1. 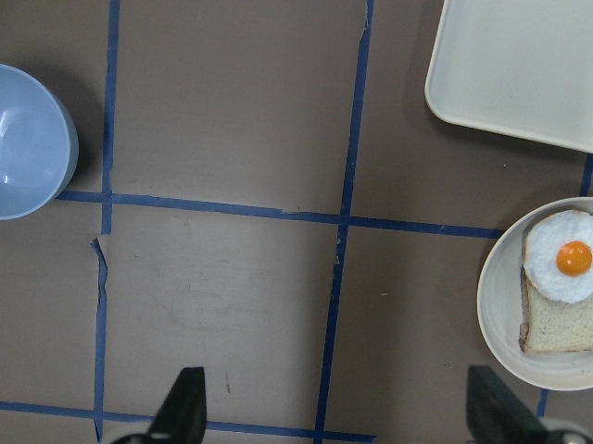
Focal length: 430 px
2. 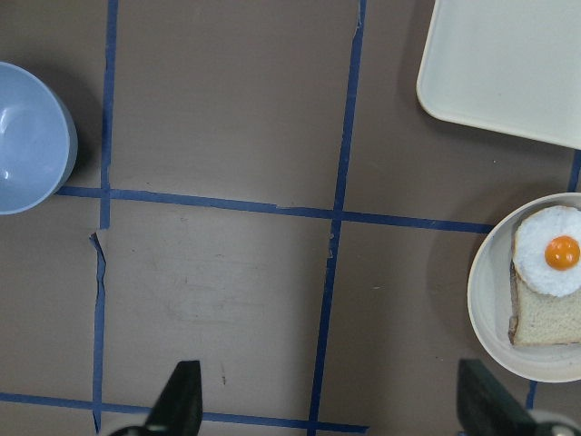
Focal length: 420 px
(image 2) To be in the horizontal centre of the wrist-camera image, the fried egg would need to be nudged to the left.
